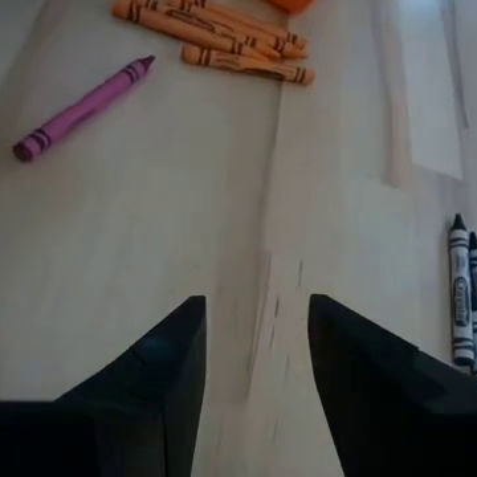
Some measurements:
(1) If an outpainting tool extended the scene outward past the grey crayon @ (459, 236), away from the orange crayon @ (188, 35), which border would grow, left or right?
Solution: right
(2) Turned upside down, would this picture show the grey crayon @ (459, 236) on the gripper's right?
Solution: no
